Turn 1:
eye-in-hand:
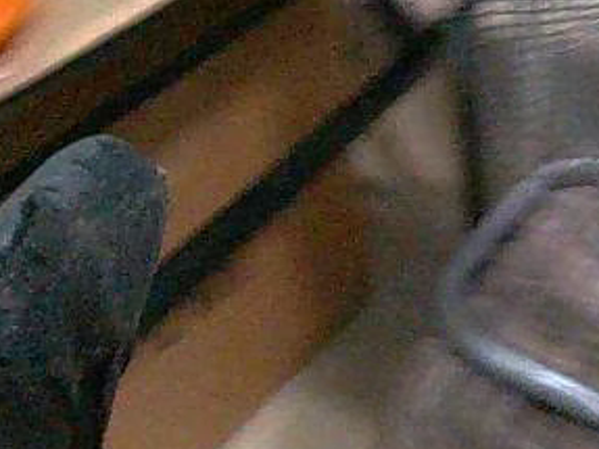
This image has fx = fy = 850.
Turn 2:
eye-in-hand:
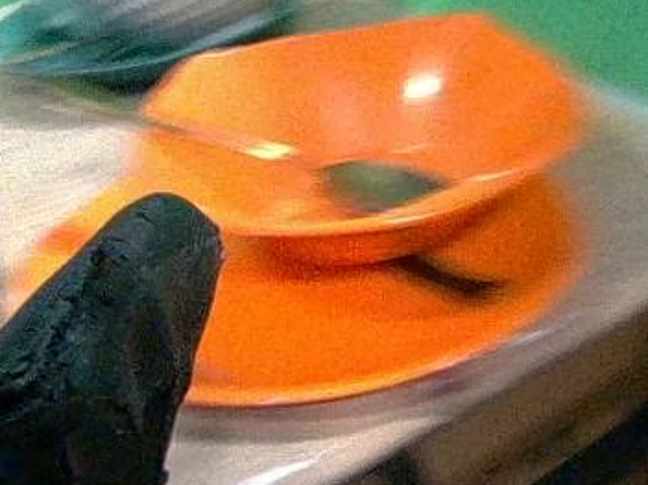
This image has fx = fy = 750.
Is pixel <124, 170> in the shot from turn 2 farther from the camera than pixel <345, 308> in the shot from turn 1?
No
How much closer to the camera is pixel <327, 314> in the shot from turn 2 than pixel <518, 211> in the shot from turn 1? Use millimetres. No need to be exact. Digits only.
301
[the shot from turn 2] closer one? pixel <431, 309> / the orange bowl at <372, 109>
pixel <431, 309>
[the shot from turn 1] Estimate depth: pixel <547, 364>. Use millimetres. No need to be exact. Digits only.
472
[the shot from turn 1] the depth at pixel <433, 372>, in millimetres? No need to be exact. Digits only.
516
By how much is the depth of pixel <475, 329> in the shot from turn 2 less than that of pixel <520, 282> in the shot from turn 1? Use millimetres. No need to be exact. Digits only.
292
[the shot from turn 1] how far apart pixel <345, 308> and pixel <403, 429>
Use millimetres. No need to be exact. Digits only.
425
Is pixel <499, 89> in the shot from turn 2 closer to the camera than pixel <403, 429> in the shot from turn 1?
Yes
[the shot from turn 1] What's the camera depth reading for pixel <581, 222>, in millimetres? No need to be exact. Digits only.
549
